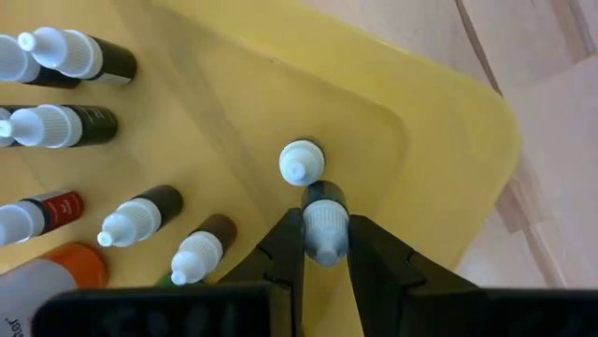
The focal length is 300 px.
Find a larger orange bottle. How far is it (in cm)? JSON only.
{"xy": [67, 270], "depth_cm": 14.6}
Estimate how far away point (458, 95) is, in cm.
14.3
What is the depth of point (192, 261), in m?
0.119
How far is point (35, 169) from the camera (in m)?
0.162
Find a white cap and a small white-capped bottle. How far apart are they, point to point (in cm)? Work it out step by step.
White cap: pixel (302, 154), depth ≈ 12.4 cm
Small white-capped bottle: pixel (84, 56), depth ≈ 11.6 cm
Offset in the image plane ≈ 9.2 cm
Depth offset = 12.4 − 11.6 = 0.8 cm
Straight-line distance = √(offset in the image plane² + depth offset²) = √(9.2² + 0.8²) = 9.2 cm
